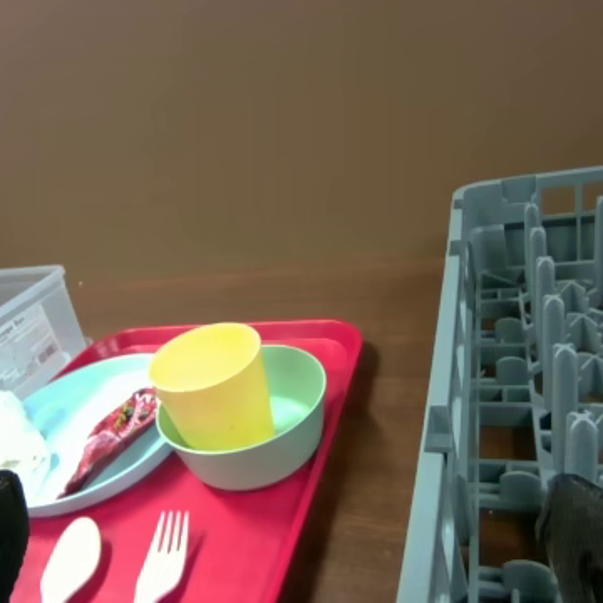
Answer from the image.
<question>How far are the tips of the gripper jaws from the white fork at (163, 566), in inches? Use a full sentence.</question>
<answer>The white fork at (163, 566) sits 9.9 in from the gripper's fingertips.</answer>
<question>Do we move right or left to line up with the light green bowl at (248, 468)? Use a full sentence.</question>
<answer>The light green bowl at (248, 468) lies to the gripper's left.</answer>
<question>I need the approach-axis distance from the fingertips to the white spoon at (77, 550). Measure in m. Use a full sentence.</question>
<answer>The remaining forward travel before the fingers are even with the white spoon at (77, 550) is 0.162 m.</answer>
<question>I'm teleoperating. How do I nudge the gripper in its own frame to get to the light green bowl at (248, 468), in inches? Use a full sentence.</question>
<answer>Using the gripper's own axes, the move from the fingertips to the light green bowl at (248, 468) is 0.9 in to the left, 6.1 in down and 7.2 in forward.</answer>
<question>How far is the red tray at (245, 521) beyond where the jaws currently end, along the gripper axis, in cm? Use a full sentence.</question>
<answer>Only counting the approach direction, the red tray at (245, 521) is forward of the fingertip plane by 17.3 cm.</answer>
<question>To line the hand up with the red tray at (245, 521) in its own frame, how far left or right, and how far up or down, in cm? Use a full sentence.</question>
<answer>Aligning the claw with the red tray at (245, 521) in the gripper's own frame takes 2.6 cm to the left and 18.9 cm down.</answer>
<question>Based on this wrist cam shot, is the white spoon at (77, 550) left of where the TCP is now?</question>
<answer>yes</answer>
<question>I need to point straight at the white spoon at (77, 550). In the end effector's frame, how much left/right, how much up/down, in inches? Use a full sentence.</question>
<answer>The sideways and vertical offset from the gripper's axis to the white spoon at (77, 550) is 5.0 in to the left and 8.0 in down.</answer>
